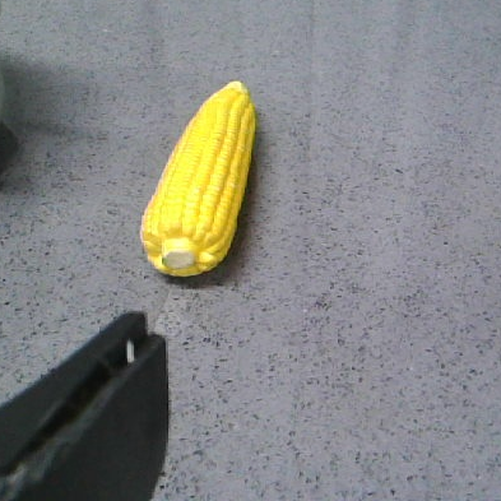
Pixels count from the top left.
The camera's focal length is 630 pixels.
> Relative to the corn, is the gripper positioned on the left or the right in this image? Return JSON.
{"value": "right"}
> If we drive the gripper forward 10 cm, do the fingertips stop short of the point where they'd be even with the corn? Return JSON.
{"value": true}
